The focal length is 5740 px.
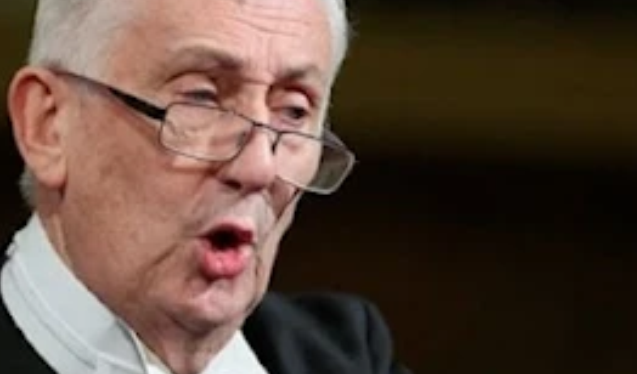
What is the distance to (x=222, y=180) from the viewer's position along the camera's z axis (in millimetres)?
5089

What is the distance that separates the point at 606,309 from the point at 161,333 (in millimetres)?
4297

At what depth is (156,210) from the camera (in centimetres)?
511

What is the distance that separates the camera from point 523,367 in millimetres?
9430

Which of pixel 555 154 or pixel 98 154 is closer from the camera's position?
pixel 98 154

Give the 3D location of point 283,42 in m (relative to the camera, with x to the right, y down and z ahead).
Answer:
(-0.03, -0.13, 5.13)

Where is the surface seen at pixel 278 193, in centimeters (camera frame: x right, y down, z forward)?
(-4, 1, 517)

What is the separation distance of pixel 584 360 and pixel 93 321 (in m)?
4.31

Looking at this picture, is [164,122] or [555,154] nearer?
[164,122]

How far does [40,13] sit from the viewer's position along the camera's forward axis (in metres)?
5.29

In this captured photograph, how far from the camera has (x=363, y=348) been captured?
18.6 ft

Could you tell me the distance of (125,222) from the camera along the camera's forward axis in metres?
5.13

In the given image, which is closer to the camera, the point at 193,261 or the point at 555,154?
the point at 193,261

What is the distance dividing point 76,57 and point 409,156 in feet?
13.4

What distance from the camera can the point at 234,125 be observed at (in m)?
5.11

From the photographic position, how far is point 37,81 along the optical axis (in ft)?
17.2

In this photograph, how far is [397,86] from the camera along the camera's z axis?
906 centimetres

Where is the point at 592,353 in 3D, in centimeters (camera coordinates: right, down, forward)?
(45, 28, 948)

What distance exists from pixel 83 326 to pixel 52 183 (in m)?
0.14

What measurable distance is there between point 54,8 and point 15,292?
29cm
